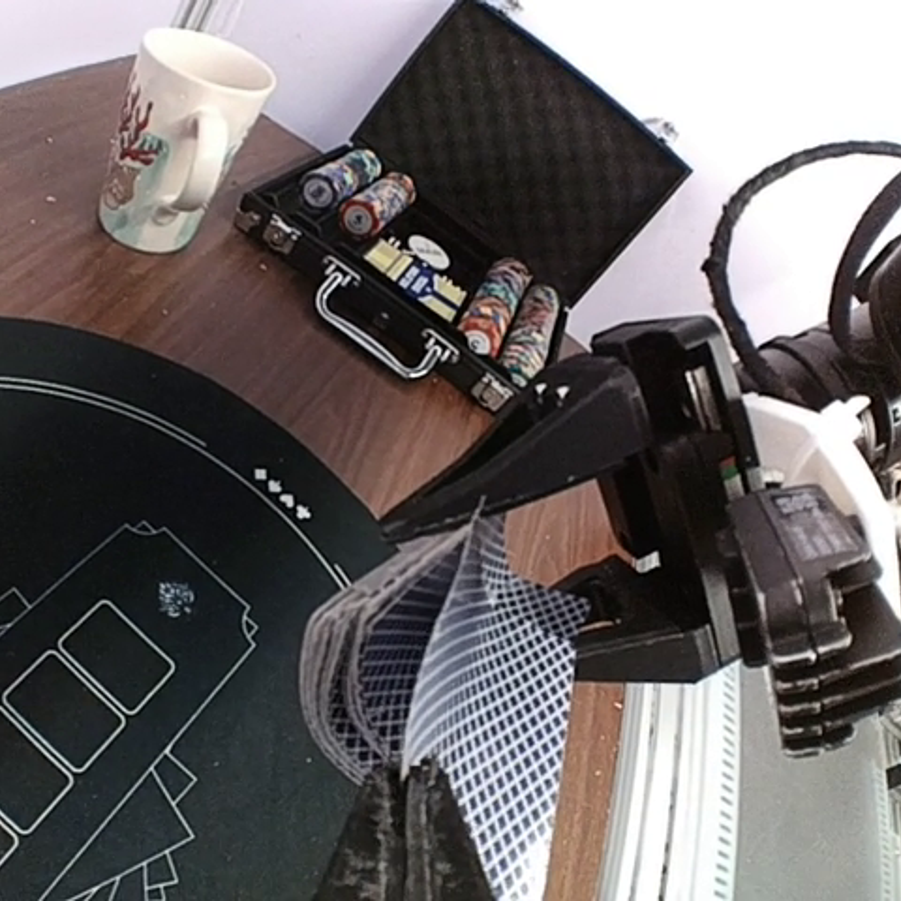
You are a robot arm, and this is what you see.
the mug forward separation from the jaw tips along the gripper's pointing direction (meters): 0.30
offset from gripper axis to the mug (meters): 0.12 to the left, 0.15 up
